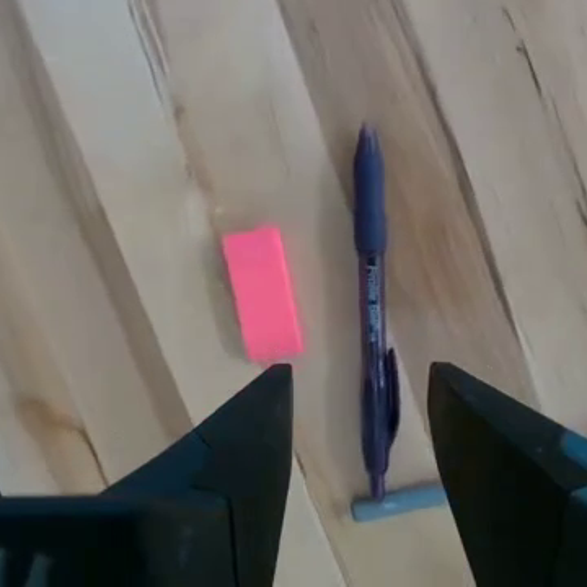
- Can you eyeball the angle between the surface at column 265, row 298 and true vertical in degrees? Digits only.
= 88
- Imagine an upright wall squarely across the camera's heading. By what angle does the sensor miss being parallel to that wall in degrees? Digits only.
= 78
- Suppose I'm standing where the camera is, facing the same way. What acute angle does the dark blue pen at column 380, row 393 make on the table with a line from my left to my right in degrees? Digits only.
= 86
